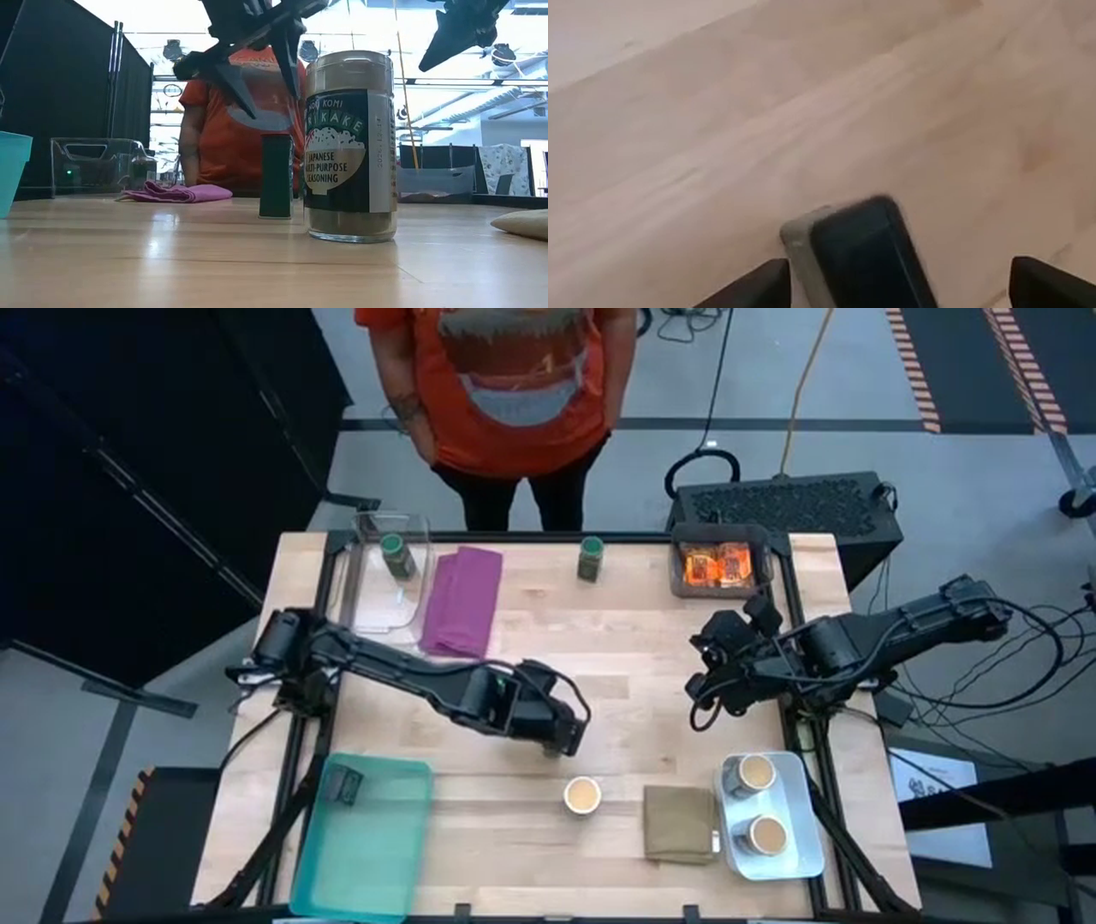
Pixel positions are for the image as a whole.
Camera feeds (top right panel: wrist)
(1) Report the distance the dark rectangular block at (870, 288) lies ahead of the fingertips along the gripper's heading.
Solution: 1.1 inches
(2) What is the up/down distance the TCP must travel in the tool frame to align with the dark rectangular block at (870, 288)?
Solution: 0.8 inches down
